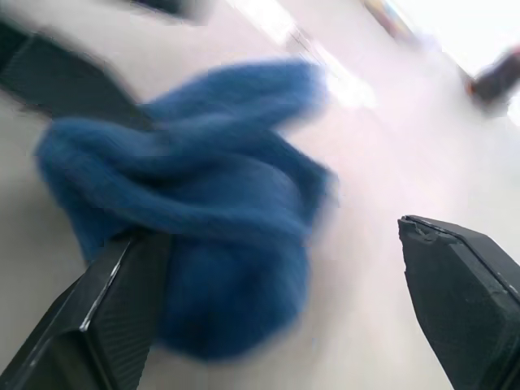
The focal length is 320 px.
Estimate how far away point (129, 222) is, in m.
0.08
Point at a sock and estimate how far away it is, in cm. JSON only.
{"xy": [203, 204], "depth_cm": 8.4}
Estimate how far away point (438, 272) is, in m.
0.08
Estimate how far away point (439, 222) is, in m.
0.09
